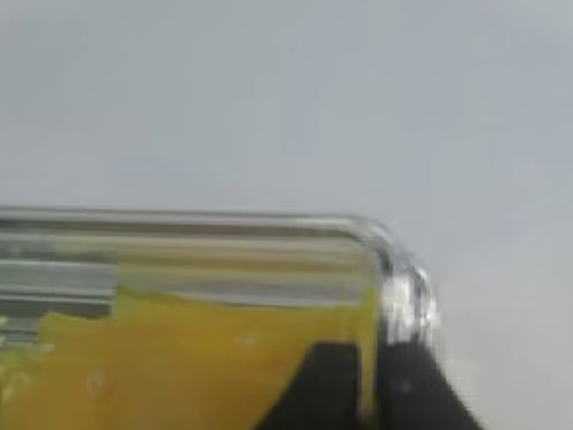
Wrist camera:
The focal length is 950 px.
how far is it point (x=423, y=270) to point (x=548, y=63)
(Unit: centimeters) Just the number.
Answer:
5.1
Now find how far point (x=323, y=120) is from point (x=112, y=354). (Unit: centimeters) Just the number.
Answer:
6.9
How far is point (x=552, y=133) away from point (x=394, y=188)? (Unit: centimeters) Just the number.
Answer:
3.5
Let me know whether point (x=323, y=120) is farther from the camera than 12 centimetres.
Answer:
Yes.
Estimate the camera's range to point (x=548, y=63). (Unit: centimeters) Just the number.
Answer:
19.7
